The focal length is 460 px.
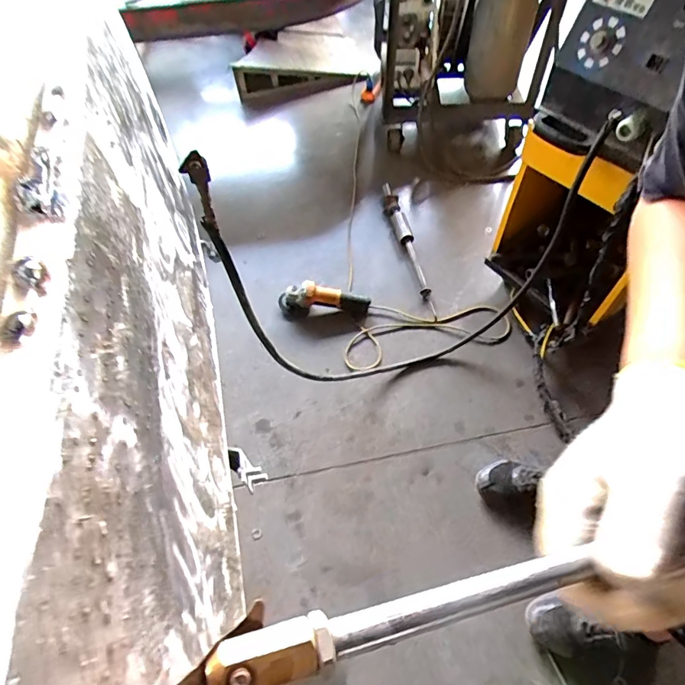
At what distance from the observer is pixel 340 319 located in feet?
4.74

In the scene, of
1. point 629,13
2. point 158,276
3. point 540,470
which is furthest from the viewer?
point 540,470

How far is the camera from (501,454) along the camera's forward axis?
3.921ft

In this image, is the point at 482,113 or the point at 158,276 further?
the point at 482,113

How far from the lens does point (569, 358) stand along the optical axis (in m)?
1.25

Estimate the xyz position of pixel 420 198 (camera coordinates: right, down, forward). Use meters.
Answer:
(0.305, -0.561, 1.775)

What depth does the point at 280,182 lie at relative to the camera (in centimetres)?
198.9

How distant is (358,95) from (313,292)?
1.20 meters

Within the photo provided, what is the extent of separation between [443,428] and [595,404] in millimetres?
409

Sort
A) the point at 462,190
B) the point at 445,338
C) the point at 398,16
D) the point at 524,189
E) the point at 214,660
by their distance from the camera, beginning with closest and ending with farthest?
the point at 214,660 → the point at 524,189 → the point at 445,338 → the point at 398,16 → the point at 462,190

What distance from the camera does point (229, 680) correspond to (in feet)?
0.57

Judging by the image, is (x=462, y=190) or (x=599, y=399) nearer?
(x=599, y=399)

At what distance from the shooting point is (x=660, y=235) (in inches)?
15.13

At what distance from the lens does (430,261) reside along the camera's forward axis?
163.4 cm

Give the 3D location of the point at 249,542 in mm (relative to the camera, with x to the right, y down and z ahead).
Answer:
(-226, 486, 1109)

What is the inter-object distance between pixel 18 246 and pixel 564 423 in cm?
130.2

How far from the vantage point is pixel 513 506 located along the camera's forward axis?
3.534 feet

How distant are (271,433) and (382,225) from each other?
2.915ft

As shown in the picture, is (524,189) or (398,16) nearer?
(524,189)

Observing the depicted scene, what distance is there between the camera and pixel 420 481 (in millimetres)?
1177

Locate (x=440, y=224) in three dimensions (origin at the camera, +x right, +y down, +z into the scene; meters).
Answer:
(0.373, -0.448, 1.730)

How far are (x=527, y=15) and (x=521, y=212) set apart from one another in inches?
32.76

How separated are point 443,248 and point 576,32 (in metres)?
0.81
